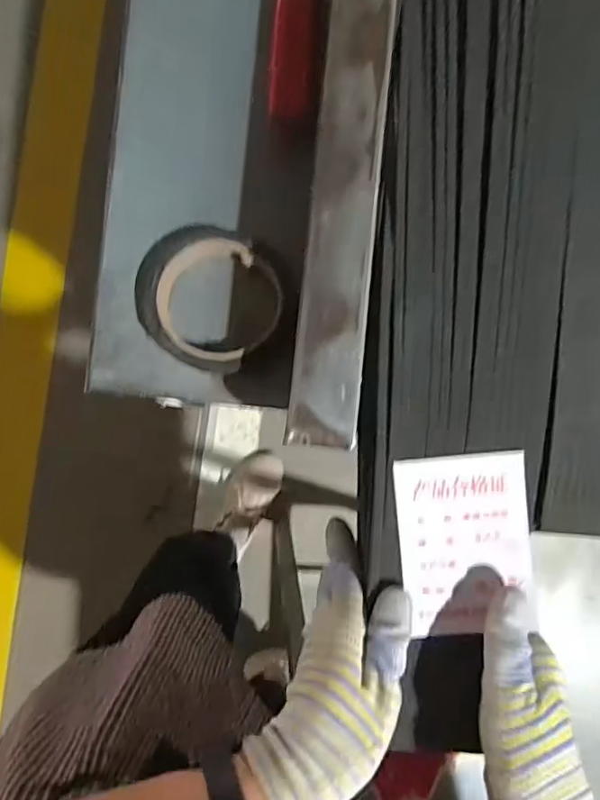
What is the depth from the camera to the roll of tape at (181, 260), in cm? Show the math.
Opposite edges: (211, 225), (211, 373)
Physical size parallel to the image plane ≈ 10.0 cm
Size in pixels = 373 - 225 = 148 px
Focal length ≈ 550 px
Depth = focal length · physical size / size in pixels = 550 · 10.0 / 148 = 37.2 cm
